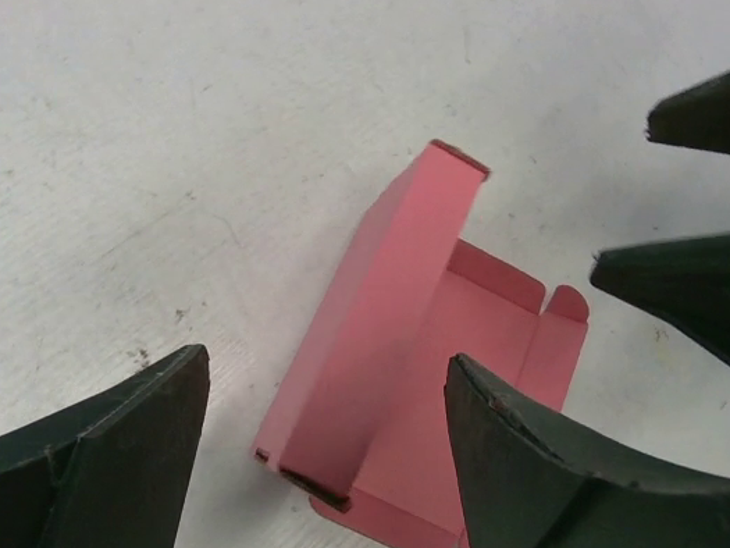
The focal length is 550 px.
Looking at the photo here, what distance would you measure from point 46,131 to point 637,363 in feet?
1.039

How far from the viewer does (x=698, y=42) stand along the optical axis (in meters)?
0.365

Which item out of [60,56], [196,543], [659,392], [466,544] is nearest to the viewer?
[196,543]

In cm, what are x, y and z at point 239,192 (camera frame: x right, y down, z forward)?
(-6.1, -3.9, 26.6)

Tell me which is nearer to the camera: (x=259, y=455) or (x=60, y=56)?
(x=259, y=455)

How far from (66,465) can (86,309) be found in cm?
18.1

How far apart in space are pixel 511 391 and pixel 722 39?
37.4 cm

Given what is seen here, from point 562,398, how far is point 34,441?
0.238 m

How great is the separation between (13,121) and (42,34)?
0.050 m

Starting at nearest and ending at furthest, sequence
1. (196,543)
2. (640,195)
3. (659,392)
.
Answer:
(196,543), (659,392), (640,195)

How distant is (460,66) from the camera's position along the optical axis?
12.49 inches

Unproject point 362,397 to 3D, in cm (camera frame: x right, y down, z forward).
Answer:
(-0.1, 3.9, 17.0)

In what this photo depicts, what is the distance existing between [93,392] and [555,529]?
21.0 cm

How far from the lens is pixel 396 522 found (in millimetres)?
239

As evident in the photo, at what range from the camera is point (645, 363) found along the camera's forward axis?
11.43 inches

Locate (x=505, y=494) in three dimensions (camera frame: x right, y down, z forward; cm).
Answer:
(2.4, 3.8, 9.3)

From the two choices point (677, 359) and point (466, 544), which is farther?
point (677, 359)

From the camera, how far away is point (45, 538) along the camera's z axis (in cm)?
6.7

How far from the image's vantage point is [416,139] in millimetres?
297

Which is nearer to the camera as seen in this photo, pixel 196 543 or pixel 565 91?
pixel 196 543

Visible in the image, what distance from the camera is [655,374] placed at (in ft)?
0.951

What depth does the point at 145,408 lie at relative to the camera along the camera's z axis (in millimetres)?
101

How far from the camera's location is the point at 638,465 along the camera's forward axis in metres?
0.075
